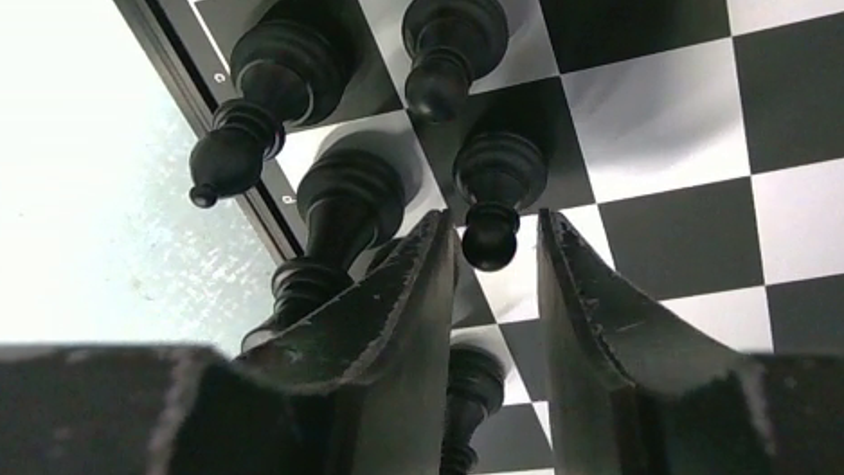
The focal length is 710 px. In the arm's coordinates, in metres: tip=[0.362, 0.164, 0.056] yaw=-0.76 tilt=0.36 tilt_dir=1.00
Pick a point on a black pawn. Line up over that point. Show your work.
Black pawn: at (457, 33)
Where the gripper would land: (493, 220)
Error right in the picture ≈ -0.006 m
Error up in the picture ≈ 0.041 m
Picture right, in the arm's axes = (cos(yaw), sin(yaw)) = (cos(-0.76), sin(-0.76)) = (0.725, -0.689)
Picture up, in the arm's axes = (-sin(yaw), cos(yaw)) = (0.689, 0.725)
Move = error right * picture right + error up * picture up = -0.006 * (0.725, -0.689) + 0.041 * (0.689, 0.725) = (0.024, 0.034) m
New position = tip + move = (0.362, 0.164) + (0.024, 0.034) = (0.386, 0.198) m
Length of the move = sqrt(0.024^2 + 0.034^2) = 0.042 m
Lined up before moving (within 0.02 m)? 0.042 >= 0.02, so no
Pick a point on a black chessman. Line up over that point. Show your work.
Black chessman: at (474, 369)
Where the gripper would land: (493, 220)
Error right in the picture ≈ -0.007 m
Error up in the picture ≈ -0.065 m
Picture right, in the arm's axes = (cos(yaw), sin(yaw)) = (cos(-0.76), sin(-0.76)) = (0.725, -0.689)
Picture up, in the arm's axes = (-sin(yaw), cos(yaw)) = (0.689, 0.725)
Move = error right * picture right + error up * picture up = -0.007 * (0.725, -0.689) + (-0.065) * (0.689, 0.725) = (-0.050, -0.042) m
New position = tip + move = (0.362, 0.164) + (-0.050, -0.042) = (0.312, 0.122) m
Length of the move = sqrt((-0.050)^2 + (-0.042)^2) = 0.065 m
Lined up before moving (within 0.02 m)? 0.065 >= 0.02, so no
